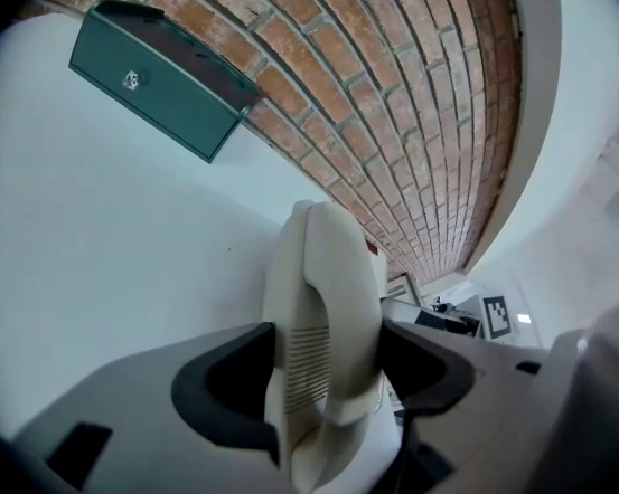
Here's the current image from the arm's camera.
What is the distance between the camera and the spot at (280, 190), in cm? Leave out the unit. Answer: 29
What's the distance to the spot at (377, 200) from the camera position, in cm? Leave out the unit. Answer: 52
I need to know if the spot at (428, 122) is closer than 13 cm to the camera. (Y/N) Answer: N
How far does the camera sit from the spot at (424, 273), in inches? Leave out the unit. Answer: 60
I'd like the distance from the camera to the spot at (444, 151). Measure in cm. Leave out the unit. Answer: 36
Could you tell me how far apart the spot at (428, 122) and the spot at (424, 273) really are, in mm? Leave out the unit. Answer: 1638
